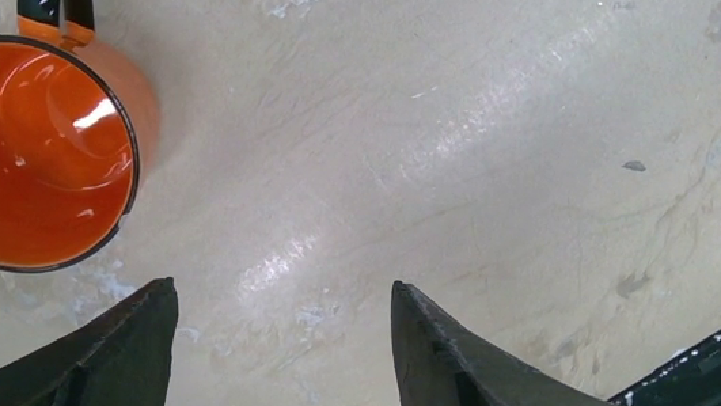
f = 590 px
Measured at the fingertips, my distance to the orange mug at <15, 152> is 7.9 inches.
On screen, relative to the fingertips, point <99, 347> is lower.
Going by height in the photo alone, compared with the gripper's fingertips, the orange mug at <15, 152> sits higher.
